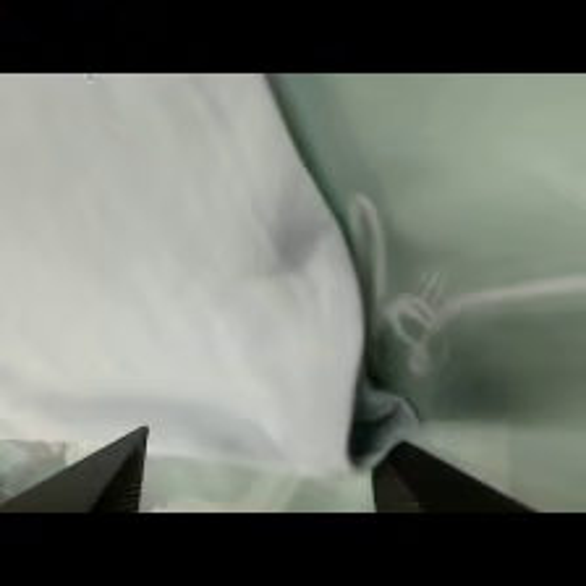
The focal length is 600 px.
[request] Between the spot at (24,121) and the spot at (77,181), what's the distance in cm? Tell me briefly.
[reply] That's roughly 2.2 centimeters.
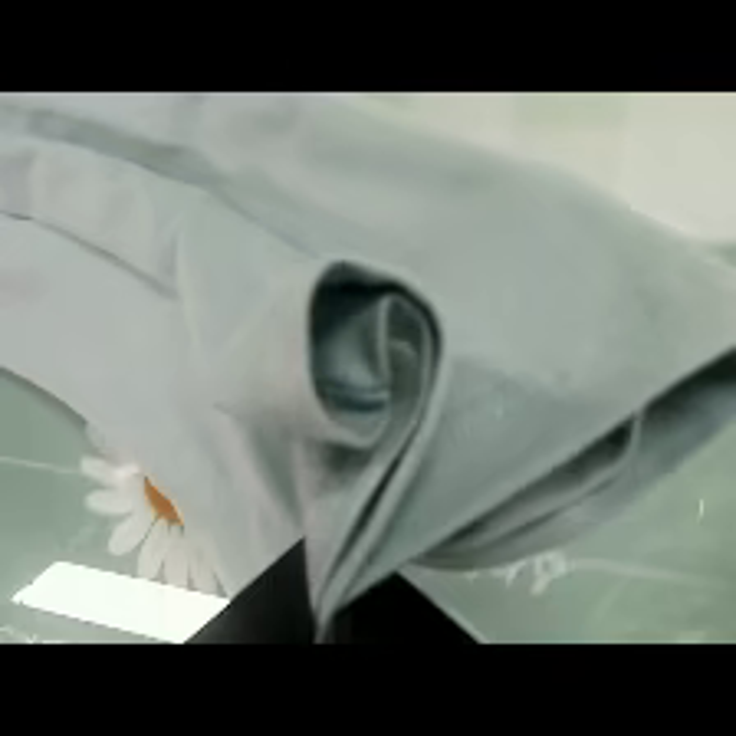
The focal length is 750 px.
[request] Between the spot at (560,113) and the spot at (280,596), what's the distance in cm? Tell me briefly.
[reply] That's roughly 21.9 centimeters.
